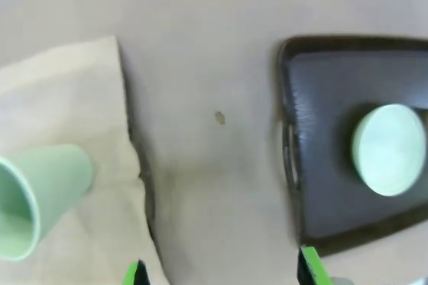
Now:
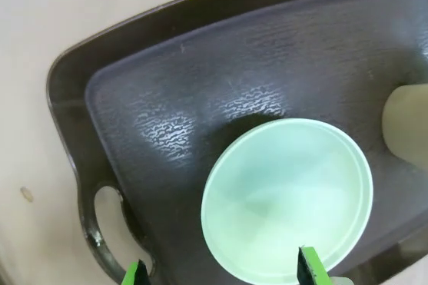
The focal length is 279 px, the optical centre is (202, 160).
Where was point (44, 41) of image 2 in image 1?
[257, 34]
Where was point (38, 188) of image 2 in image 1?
[231, 116]
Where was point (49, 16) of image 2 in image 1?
[262, 20]
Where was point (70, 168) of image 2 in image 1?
[256, 109]
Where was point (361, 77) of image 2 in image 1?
hidden
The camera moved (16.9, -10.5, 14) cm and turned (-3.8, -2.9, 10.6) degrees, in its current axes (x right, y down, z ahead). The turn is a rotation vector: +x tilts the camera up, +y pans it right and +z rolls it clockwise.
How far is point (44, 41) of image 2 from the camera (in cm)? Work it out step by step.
Match in image 1: (257, 34)
Lens distortion: too large to triangulate
Estimated depth ≈ 17.0 cm
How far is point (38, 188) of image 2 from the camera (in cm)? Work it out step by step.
Match in image 1: (231, 116)
Lens distortion: too large to triangulate
Estimated depth ≈ 19.4 cm
